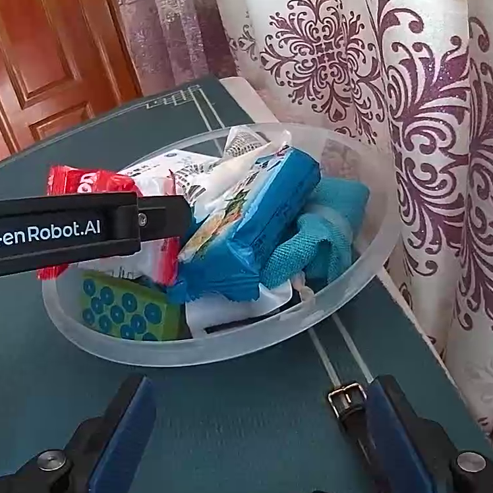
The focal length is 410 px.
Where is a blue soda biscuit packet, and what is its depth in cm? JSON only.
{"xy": [223, 259], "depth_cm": 16.4}
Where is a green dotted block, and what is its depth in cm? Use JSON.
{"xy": [116, 306], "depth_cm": 20.2}
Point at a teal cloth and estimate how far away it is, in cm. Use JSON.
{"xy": [318, 247], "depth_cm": 16.7}
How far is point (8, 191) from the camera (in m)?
0.449
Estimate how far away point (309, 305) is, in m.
0.165
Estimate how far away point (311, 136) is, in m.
0.269
